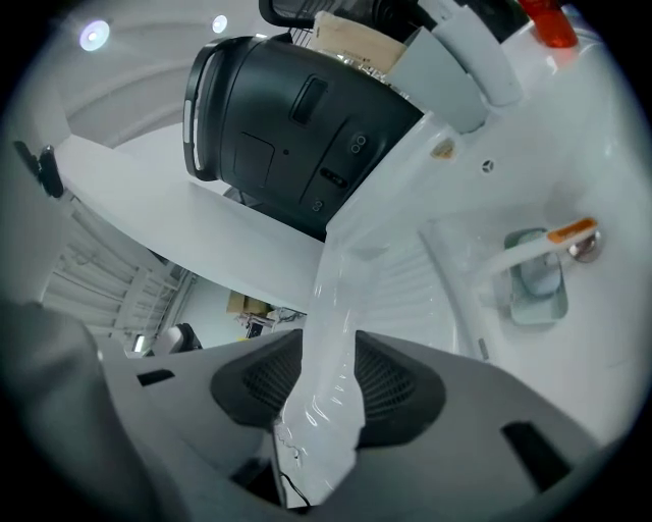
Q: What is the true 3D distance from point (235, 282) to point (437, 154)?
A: roughly 54.5cm
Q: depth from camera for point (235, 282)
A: About 42.2cm.
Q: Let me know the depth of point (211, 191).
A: 42.9cm from the camera.
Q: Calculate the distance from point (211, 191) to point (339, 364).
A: Just about 61.4cm.
